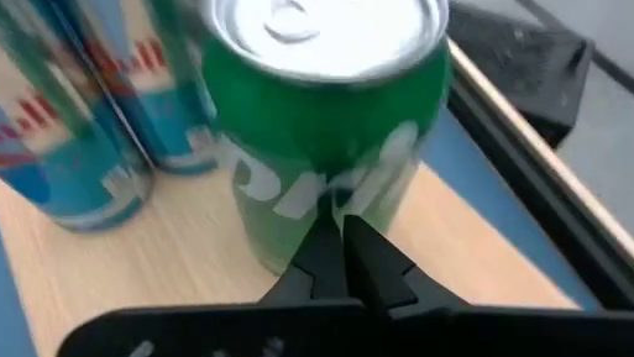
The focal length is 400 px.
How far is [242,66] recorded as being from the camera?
0.08 metres

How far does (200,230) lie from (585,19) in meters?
2.00

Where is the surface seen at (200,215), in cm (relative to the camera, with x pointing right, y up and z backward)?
(-5.7, -1.8, -19.5)

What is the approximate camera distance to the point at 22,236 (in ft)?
0.62

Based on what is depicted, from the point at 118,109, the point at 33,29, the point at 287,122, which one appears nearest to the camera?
the point at 287,122

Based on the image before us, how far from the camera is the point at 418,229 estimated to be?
0.629 feet

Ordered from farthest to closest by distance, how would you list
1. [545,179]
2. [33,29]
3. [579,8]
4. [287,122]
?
[579,8], [545,179], [33,29], [287,122]

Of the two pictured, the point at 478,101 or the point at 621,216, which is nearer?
the point at 478,101

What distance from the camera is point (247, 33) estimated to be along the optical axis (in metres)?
0.08

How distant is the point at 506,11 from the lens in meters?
1.69

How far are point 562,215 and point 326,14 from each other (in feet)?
0.70

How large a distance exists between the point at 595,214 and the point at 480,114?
0.09 m

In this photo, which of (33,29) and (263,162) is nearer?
(263,162)

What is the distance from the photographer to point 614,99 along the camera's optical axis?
141.0 cm

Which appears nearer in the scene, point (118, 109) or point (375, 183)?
point (375, 183)

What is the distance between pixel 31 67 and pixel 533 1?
6.692 ft

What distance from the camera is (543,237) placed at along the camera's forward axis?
0.779ft

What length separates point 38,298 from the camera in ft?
0.57

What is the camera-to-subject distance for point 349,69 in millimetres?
78

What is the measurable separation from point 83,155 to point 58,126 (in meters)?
0.02

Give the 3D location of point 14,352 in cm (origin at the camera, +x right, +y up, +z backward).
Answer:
(-15.5, -8.9, -20.2)

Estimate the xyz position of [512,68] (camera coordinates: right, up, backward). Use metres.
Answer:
(0.340, 0.192, -0.700)

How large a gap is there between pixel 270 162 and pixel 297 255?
0.89 inches
